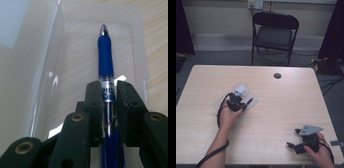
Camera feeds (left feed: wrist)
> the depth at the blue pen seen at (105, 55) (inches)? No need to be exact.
4
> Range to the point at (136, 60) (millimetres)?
132
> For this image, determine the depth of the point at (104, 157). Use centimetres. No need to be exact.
8
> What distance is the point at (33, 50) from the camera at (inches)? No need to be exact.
4
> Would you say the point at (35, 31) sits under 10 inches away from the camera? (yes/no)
Yes.
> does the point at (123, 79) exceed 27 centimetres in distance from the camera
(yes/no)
No.
